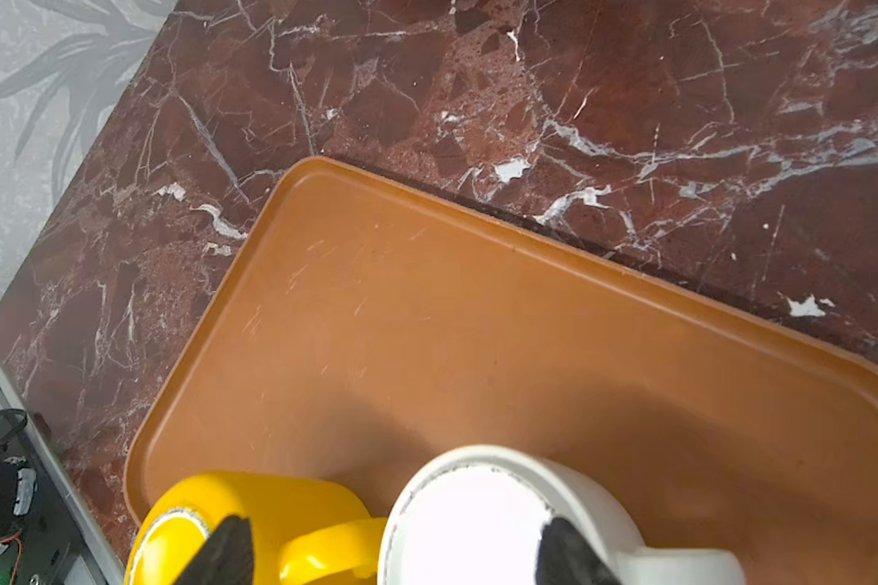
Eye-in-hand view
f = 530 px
> To look directly at the handle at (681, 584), should a person sharing the camera's viewpoint turn right or left?
right
> To push the yellow mug closer to the handle, which way in the camera image should the gripper shove it, left or right?
right
